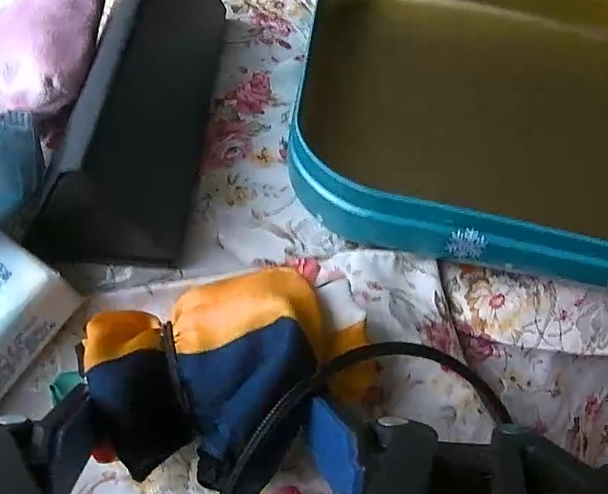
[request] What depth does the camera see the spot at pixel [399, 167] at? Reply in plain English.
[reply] From where the picture was taken, the spot at pixel [399, 167] is about 248 mm away.
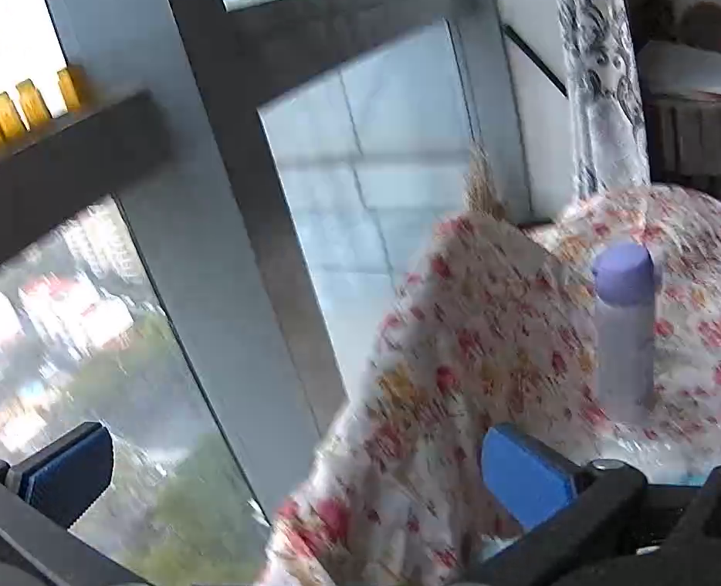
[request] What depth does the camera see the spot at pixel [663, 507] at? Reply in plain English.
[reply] From where the picture was taken, the spot at pixel [663, 507] is about 84 mm away.
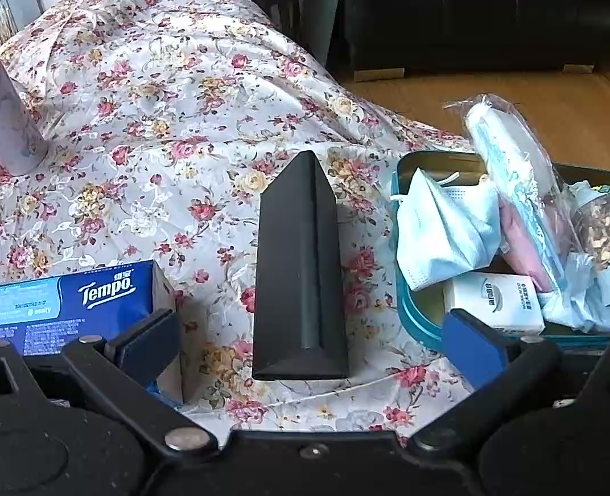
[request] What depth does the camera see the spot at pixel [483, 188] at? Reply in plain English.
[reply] From where the picture was taken, the spot at pixel [483, 188] is about 294 mm away.
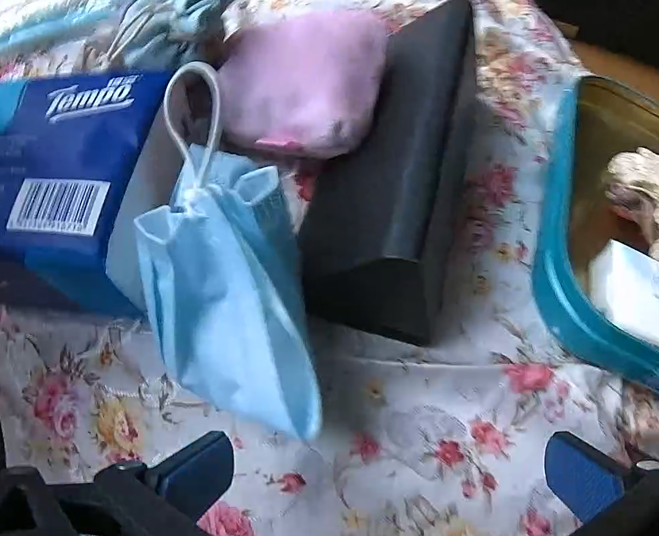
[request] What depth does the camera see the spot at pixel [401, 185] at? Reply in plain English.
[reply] From where the picture was taken, the spot at pixel [401, 185] is about 162 mm away.
